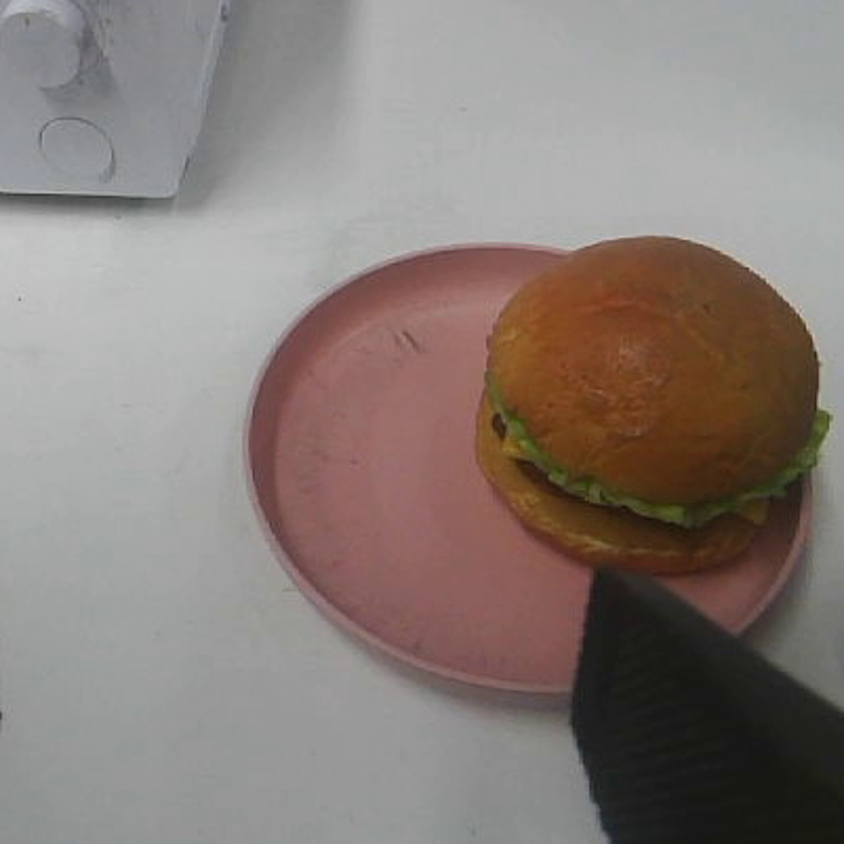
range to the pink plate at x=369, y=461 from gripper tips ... 31.9 centimetres
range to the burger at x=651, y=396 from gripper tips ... 24.2 centimetres
